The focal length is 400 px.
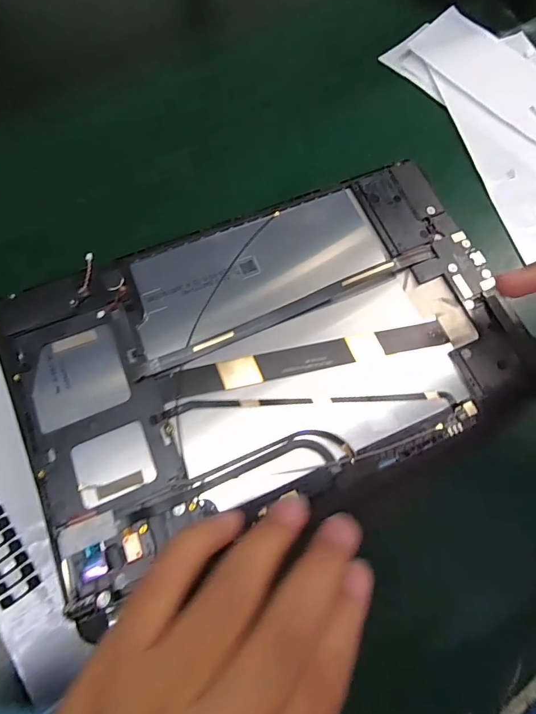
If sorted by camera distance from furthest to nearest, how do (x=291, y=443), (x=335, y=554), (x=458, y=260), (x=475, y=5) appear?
(x=475, y=5) → (x=458, y=260) → (x=291, y=443) → (x=335, y=554)

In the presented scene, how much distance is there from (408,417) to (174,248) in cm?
14.7

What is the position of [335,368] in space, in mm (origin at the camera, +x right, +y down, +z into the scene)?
(33, 5, 197)

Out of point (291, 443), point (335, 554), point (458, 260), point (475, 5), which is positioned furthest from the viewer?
point (475, 5)

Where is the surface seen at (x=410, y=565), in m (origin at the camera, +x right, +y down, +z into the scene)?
(0.084, 0.122, 0.240)

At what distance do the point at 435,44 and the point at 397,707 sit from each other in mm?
455

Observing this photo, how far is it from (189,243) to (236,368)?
0.075 metres

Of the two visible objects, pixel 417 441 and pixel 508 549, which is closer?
pixel 417 441

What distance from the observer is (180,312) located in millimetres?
204

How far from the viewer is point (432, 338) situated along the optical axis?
201 millimetres

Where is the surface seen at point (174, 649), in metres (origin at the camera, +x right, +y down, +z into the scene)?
(-0.024, 0.077, 0.111)

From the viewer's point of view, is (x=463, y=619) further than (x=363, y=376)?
Yes

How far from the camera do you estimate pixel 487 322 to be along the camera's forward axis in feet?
0.663

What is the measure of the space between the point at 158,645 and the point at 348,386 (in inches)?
4.88

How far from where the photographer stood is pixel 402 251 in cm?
21.1

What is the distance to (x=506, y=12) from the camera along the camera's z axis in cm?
33.7

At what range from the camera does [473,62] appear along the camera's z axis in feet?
1.026

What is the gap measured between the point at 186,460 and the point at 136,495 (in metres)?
0.025

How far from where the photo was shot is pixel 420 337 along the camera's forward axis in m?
0.201

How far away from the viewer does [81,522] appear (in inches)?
6.84

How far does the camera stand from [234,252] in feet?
0.701

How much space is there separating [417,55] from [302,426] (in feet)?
1.072

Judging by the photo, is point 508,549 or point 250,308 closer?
point 250,308
